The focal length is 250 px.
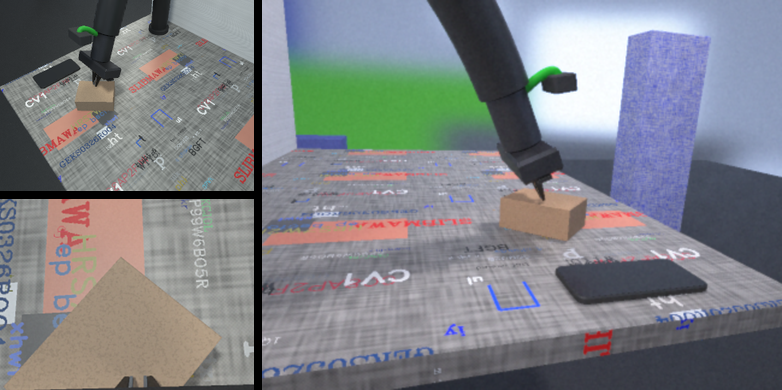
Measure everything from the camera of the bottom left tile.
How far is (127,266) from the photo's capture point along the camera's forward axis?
0.170 m

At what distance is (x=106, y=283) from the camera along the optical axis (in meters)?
0.169

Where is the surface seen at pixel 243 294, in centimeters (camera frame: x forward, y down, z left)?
(19.9, 0.0, -9.5)

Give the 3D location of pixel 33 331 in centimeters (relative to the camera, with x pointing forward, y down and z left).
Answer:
(21.8, 3.1, 7.9)

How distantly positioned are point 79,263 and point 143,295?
0.289 ft

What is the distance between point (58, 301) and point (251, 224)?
17.8cm

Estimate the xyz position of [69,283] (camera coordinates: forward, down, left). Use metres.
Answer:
(0.225, -0.010, 0.050)

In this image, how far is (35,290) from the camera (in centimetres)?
22.8

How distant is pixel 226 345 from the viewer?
0.625 feet

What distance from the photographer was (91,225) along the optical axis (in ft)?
0.775

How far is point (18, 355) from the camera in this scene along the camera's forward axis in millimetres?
214

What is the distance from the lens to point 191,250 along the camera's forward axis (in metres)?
0.215

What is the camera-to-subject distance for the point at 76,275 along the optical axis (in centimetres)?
22.6

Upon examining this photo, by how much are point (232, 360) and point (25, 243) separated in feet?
0.676

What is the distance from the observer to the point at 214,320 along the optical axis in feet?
0.646
